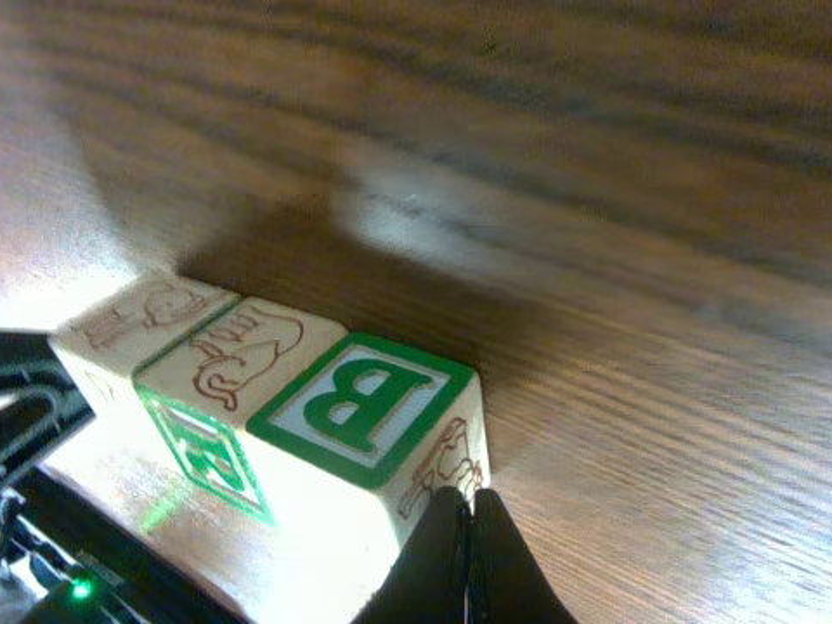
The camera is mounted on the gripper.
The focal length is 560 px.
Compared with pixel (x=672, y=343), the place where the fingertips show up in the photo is lower.
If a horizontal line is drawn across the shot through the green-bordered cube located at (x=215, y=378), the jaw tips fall below it.
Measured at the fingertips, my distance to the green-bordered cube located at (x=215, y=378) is 5.1 centimetres.
